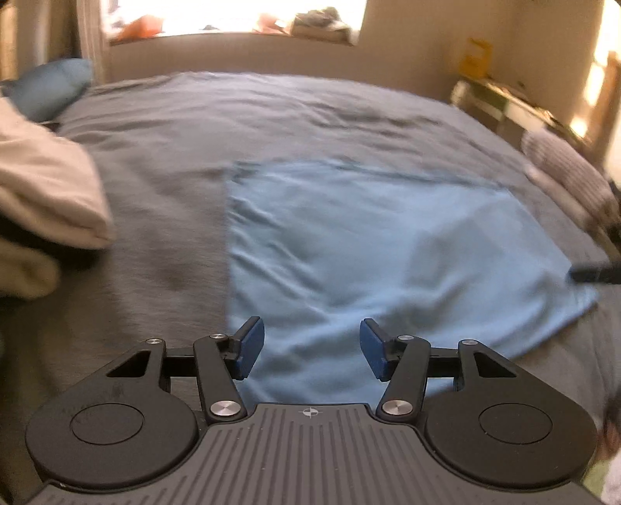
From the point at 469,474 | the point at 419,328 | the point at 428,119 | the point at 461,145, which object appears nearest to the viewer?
the point at 469,474

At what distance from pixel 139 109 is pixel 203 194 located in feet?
1.362

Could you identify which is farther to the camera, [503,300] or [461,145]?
[461,145]

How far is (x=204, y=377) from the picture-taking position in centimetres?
7.5

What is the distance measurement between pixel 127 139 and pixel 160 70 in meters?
1.257

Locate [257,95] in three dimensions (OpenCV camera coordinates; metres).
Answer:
(-0.128, -0.375, 0.605)

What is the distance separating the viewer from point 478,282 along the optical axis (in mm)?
259

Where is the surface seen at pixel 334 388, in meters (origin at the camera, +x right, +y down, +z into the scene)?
(0.015, 0.084, 0.169)

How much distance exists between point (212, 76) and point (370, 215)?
0.786m

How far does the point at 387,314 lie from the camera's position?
0.212 meters

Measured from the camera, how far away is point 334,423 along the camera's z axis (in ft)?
0.197

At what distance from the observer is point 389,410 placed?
63mm

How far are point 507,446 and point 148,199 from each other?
1.109ft

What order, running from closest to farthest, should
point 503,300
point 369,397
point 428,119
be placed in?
point 369,397, point 503,300, point 428,119

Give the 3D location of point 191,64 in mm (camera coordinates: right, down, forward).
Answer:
(-649, -1033, 1232)

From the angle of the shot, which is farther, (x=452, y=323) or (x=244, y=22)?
(x=244, y=22)

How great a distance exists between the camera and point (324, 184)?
0.330 m

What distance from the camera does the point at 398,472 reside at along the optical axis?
0.044 m

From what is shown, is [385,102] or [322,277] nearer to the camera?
[322,277]

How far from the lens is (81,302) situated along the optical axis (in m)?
0.178

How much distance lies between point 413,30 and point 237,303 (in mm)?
1924

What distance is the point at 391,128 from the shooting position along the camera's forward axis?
1.858 feet

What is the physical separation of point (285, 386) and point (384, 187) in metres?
0.274
